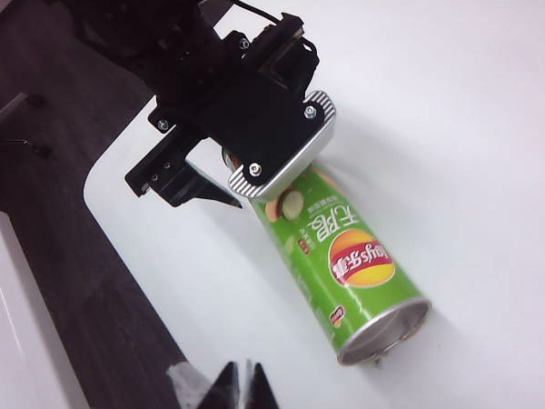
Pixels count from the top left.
Q1. I'm wondering how far pixel (516, 174) is from pixel (316, 371). [cm] Answer in JSON.
A1. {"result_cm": 21.0}

Q2. Estimate the camera's range to pixel (474, 54). [cm] Answer in JSON.
A2. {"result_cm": 36.5}

Q3. Distance from pixel (474, 54) to pixel (453, 233)? [cm] Answer in JSON.
A3. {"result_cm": 17.0}

Q4. How far away from the viewer does pixel (516, 174) sit? [cm] Answer in JSON.
A4. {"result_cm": 30.6}

Q5. Which one is closer to the lens, pixel (521, 361) or pixel (453, 233), in this image? Answer in JSON.
A5. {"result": "pixel (521, 361)"}

Q6. I'd like the distance from the camera to pixel (316, 371). [cm] Answer in JSON.
A6. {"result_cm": 31.0}

